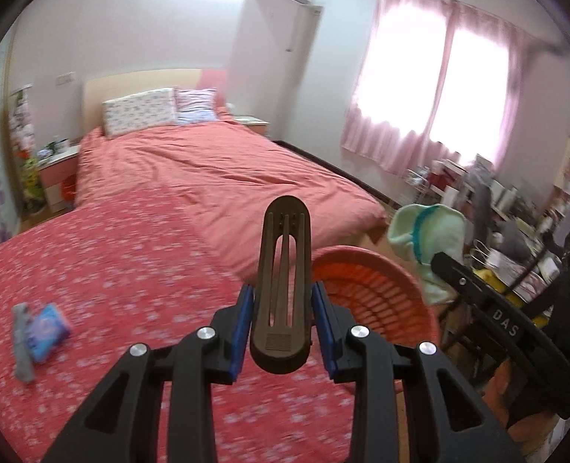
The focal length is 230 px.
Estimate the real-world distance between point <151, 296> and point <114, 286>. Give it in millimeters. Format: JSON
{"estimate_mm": 61}

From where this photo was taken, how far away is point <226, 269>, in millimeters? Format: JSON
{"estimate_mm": 310}

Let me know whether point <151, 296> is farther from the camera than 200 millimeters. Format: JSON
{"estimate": true}

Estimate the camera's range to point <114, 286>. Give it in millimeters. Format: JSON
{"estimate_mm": 238}

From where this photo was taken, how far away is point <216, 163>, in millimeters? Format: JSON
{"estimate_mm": 1204}

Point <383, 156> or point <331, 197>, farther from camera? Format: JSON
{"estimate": "point <383, 156>"}

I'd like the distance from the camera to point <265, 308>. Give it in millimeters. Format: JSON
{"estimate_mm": 104}

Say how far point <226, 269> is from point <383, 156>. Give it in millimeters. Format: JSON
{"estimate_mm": 2274}

